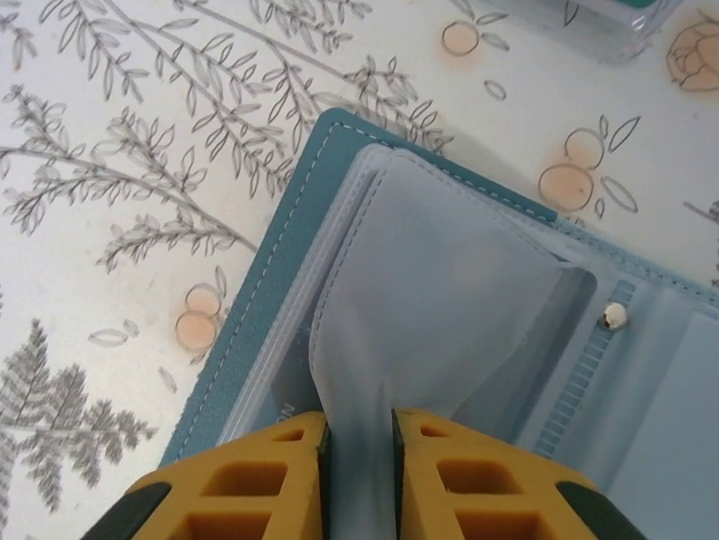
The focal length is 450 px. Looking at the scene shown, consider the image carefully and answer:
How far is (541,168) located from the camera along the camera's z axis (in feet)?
0.350

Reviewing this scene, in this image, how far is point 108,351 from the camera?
0.365 ft

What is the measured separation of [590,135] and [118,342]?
0.125 metres

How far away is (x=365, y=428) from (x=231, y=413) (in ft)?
0.111

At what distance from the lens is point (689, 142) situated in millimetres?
105

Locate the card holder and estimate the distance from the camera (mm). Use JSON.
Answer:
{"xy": [253, 331], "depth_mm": 106}

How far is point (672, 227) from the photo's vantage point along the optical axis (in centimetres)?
10.6

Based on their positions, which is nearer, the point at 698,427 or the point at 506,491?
the point at 506,491

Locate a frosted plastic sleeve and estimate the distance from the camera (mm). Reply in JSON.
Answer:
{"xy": [449, 293], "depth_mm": 97}

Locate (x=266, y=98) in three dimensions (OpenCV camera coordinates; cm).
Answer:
(-2.2, -4.1, 10.8)

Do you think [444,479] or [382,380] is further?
[382,380]

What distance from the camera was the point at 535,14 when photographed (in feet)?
0.344

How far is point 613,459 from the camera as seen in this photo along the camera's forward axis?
10.1cm

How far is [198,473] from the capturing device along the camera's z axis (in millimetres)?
67

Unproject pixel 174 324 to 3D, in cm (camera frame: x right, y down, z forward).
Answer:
(-4.6, 1.3, 11.0)

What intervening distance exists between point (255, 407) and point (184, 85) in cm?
7.9

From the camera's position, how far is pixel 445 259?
0.097 metres

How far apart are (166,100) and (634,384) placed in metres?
0.128
